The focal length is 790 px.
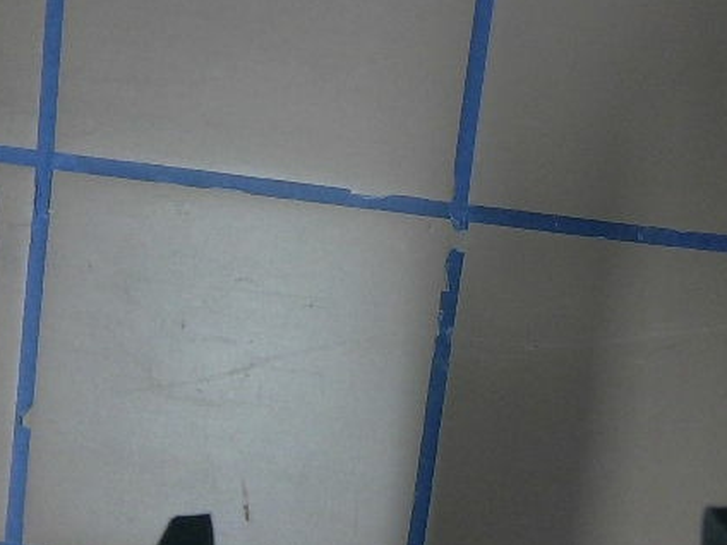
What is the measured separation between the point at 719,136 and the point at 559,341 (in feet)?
0.480

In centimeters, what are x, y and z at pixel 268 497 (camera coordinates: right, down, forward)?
(-5.7, 13.4, 48.3)

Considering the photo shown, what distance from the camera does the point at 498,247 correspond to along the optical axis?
1.485 feet

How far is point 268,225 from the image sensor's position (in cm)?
45.9

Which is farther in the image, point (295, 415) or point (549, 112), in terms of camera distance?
point (295, 415)

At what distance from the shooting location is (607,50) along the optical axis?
0.433m

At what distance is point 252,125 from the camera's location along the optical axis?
0.451 m

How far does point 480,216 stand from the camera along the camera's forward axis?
451 millimetres

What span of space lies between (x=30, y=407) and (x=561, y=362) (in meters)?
0.315

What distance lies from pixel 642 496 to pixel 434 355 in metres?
0.149

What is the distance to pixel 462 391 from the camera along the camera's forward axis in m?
0.466

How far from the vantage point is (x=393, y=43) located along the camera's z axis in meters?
0.440

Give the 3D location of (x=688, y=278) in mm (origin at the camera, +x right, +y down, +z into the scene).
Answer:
(186, 3, 448)

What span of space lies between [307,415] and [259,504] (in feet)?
0.205

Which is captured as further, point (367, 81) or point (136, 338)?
point (136, 338)

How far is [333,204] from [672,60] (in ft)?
0.676

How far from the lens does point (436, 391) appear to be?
1.533 ft

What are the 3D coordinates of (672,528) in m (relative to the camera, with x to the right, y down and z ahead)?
(0.183, 0.152, 0.470)

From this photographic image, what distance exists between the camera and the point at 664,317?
1.485 feet

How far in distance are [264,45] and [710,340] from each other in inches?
12.01
